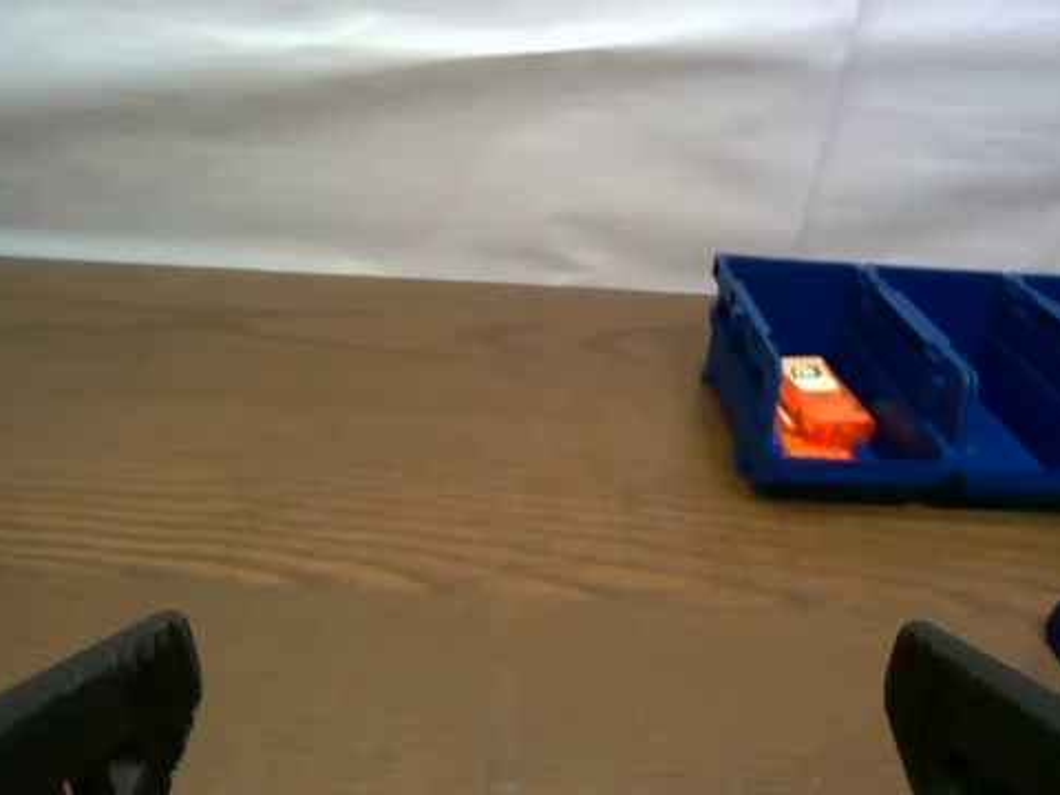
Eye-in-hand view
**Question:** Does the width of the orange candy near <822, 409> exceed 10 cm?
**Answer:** no

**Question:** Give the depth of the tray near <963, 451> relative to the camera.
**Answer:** 35.8 cm

